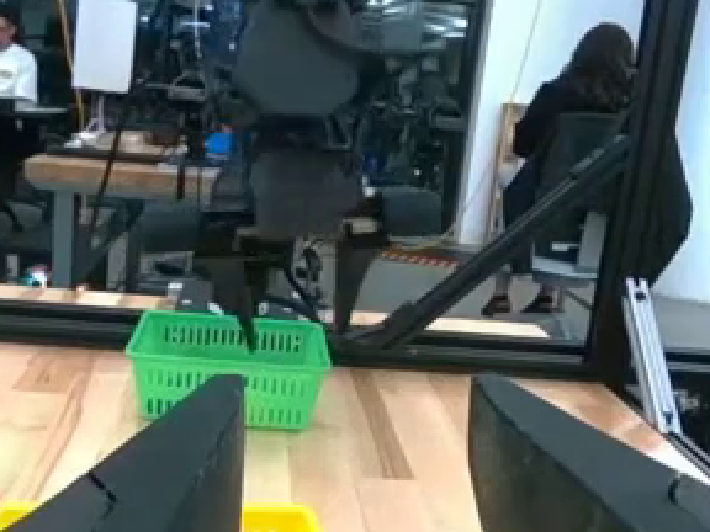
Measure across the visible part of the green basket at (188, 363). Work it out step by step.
Physical size: about 14.4 cm
Opposite edges: (133, 363), (325, 378)
Size in pixels = sqrt((325 - 133)^2 + (378 - 363)^2) = 193 px
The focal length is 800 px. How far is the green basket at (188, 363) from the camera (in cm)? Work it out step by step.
Depth = focal length * physical size / size in pixels = 800 * 14.4 / 193 = 59.7 cm
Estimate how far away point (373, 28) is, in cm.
43.4
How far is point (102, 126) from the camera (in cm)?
229.9
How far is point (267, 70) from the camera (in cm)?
40.7
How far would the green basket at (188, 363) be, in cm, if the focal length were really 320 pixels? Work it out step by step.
Depth = focal length * physical size / size in pixels = 320 * 14.4 / 193 = 23.9 cm
